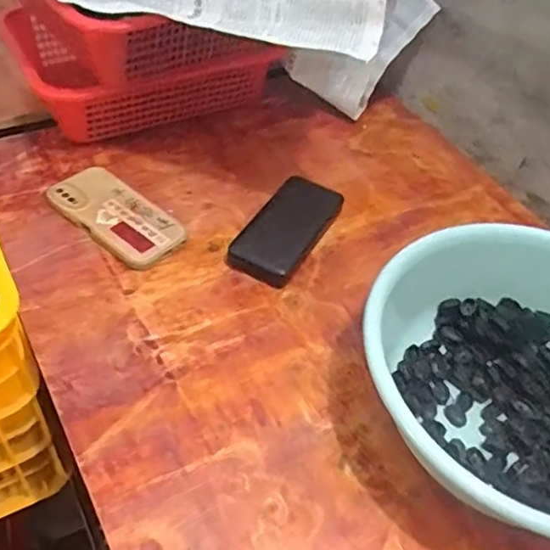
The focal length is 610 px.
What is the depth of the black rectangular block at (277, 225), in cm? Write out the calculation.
Opposite edges: (317, 184), (249, 276)
Real span across the view ≈ 13.1 cm
Span in pixels = √((317 - 249)² + (276 - 184)²) = 114 px
Depth = focal length × real span / span in pixels = 610 × 13.1 / 114 = 70.1 cm
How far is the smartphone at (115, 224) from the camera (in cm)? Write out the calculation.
Opposite edges: (67, 177), (166, 254)
Real span across the view ≈ 14.3 cm
Span in pixels = √((166 - 67)² + (254 - 177)²) = 125 px
Depth = focal length × real span / span in pixels = 610 × 14.3 / 125 = 69.8 cm
